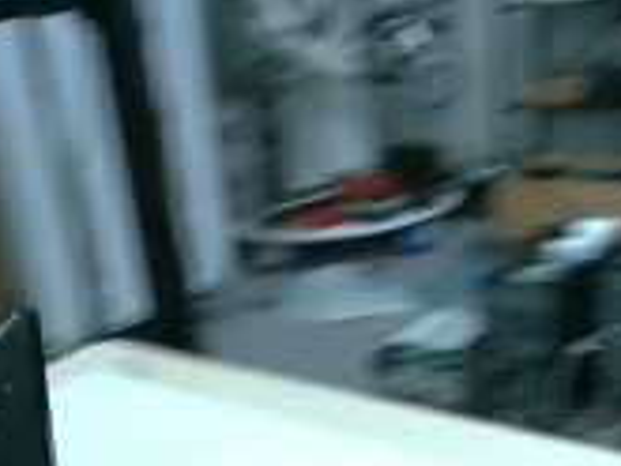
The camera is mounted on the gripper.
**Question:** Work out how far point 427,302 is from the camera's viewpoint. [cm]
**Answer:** About 269.4 cm.

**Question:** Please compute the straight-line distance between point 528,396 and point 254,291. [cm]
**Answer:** My estimate is 147.9 cm.

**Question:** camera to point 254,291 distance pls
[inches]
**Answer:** Somewhere near 118.7 in.

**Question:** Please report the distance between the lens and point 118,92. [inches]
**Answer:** Maybe 59.8 in.

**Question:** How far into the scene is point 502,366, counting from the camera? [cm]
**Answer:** About 170.4 cm.

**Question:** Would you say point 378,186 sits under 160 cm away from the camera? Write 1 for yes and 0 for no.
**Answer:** 0

